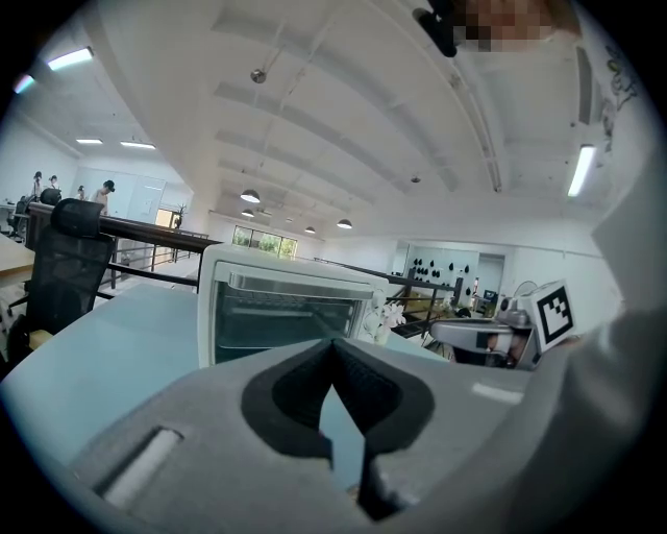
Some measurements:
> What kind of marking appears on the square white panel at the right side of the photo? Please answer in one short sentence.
It bears a black and white, blocky fiducial marker pattern.
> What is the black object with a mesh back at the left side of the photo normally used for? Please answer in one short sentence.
It is an office chair, which is normally used for sitting.
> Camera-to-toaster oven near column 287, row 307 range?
approximately 1.8 feet
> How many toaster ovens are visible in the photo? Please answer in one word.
One
